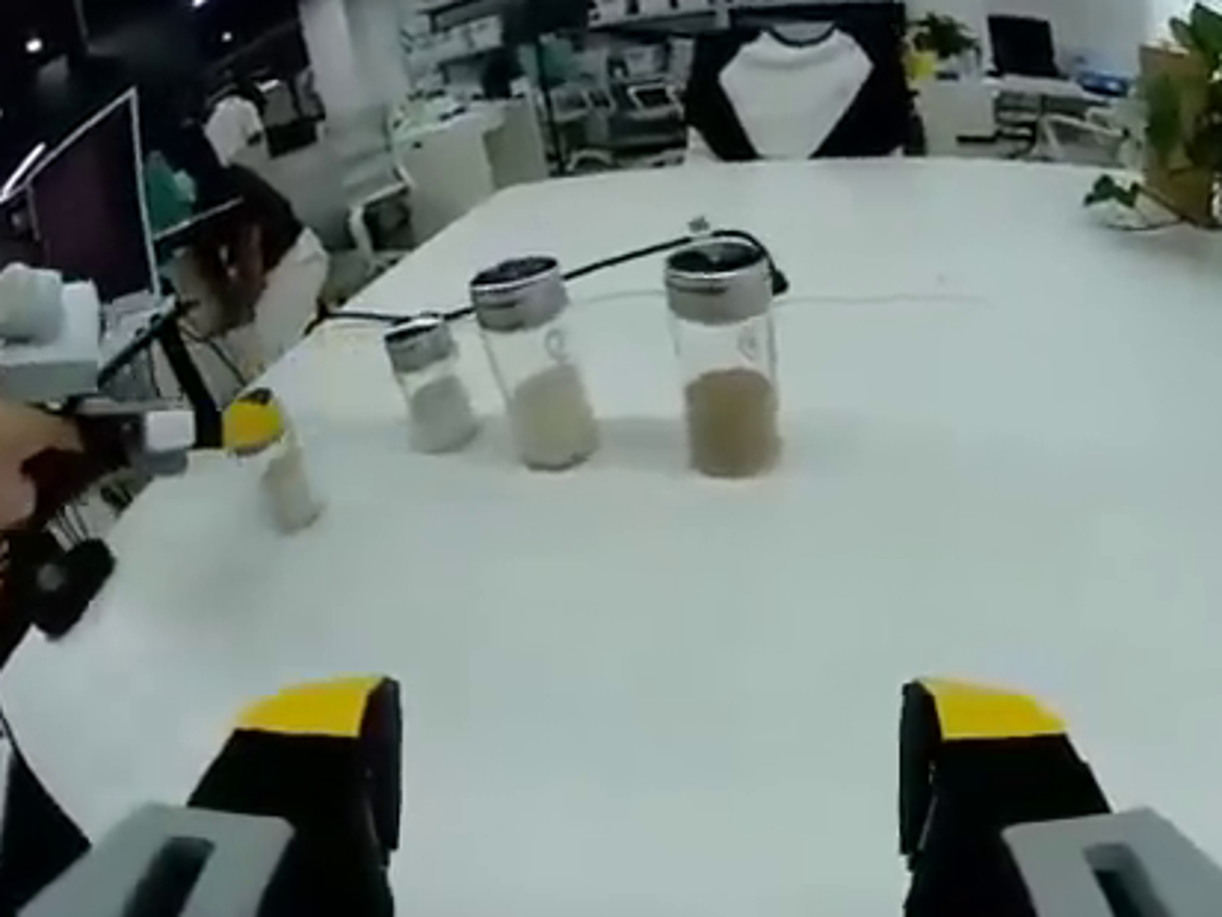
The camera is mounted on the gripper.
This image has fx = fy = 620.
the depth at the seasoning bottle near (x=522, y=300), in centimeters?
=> 33 cm
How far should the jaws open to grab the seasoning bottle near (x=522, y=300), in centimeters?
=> 5 cm
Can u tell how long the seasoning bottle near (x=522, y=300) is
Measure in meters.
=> 0.13 m
